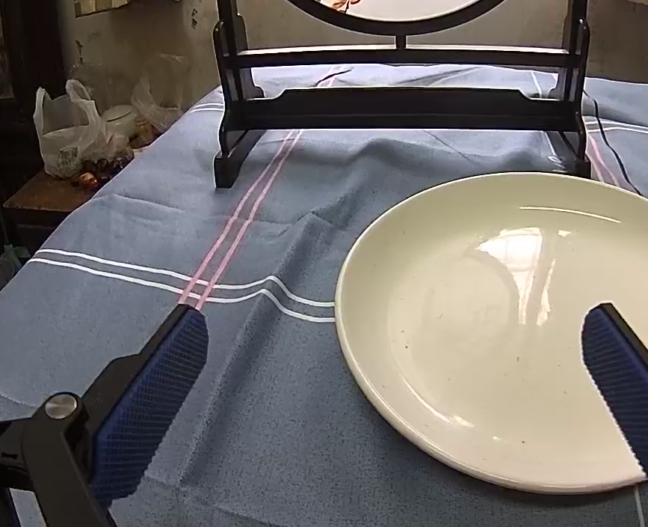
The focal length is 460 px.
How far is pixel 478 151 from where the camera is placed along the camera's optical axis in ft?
1.421

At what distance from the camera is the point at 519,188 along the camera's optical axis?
12.94 inches

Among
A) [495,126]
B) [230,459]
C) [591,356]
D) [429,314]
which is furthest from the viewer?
[495,126]

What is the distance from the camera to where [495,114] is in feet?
1.329

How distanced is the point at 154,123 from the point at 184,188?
88.0cm

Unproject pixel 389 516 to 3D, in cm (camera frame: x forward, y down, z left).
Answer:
(18.7, 11.7, -2.5)

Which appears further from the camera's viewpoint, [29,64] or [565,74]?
[29,64]

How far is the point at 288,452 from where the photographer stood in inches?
8.57

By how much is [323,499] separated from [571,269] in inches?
8.50

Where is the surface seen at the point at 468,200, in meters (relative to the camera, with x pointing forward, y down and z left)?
(0.329, -0.045, -0.107)

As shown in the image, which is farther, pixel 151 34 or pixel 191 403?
pixel 151 34

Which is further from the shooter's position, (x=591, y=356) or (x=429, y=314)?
(x=429, y=314)

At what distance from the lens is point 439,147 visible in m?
0.443

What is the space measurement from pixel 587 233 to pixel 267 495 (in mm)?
275

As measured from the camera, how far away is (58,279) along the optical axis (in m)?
0.326

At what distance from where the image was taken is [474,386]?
0.755 ft

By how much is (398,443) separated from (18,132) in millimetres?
1516

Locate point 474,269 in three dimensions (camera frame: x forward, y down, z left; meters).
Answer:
(0.295, 0.006, -0.100)

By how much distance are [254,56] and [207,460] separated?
0.361 m

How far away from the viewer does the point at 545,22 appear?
34.58 inches

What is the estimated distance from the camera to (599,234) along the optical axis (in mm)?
295

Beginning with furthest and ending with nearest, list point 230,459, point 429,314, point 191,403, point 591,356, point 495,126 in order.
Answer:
1. point 495,126
2. point 429,314
3. point 191,403
4. point 230,459
5. point 591,356

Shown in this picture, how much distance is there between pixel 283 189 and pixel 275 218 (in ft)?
0.139
